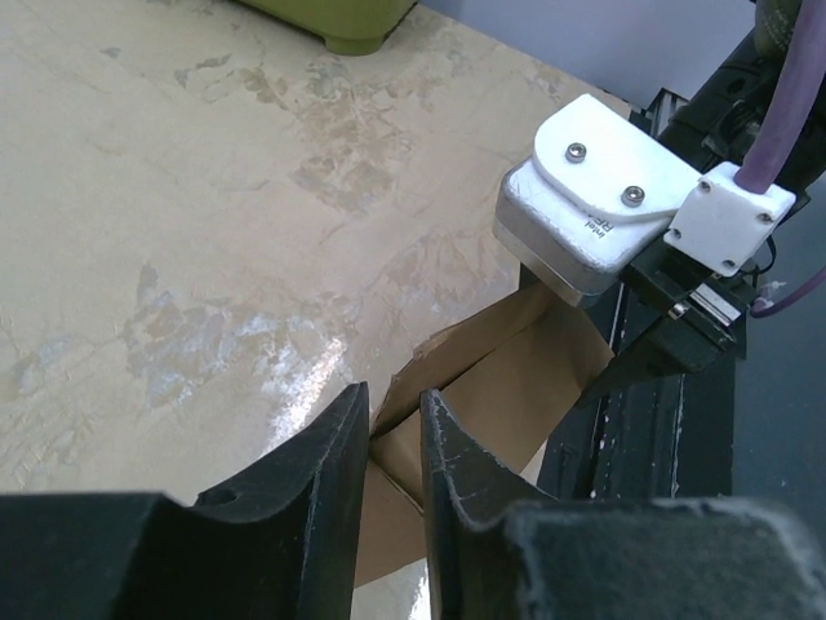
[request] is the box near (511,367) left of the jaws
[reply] No.
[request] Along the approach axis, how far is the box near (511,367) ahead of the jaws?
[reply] Approx. 0.067 meters.
